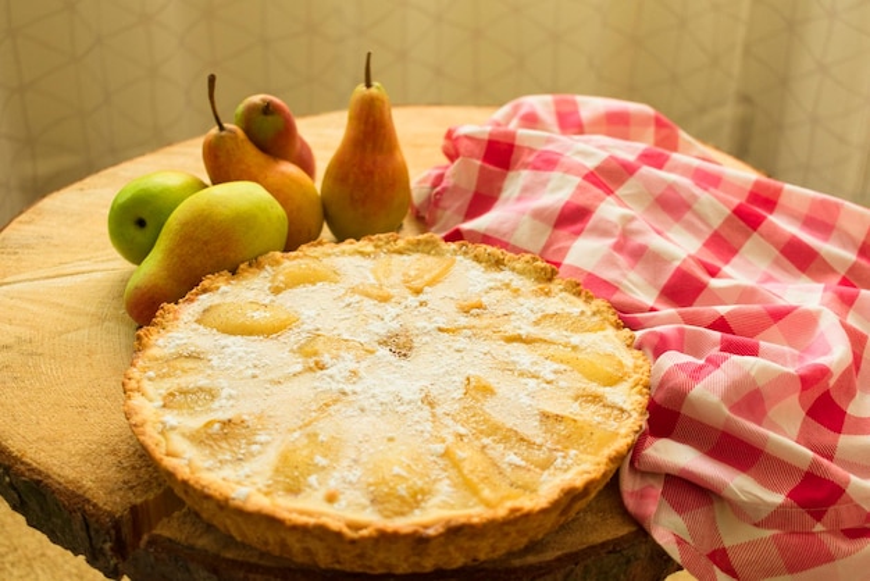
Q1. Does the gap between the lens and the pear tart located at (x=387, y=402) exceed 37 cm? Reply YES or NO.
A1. YES.

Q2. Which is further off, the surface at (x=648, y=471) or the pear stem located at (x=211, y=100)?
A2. pear stem located at (x=211, y=100)

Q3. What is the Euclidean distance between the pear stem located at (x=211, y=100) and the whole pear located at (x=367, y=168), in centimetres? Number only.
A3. 11.0

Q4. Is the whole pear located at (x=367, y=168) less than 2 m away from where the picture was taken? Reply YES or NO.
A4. YES.

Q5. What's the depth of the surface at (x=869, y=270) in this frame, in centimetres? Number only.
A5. 93.4

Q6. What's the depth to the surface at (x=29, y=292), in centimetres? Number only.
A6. 90.5

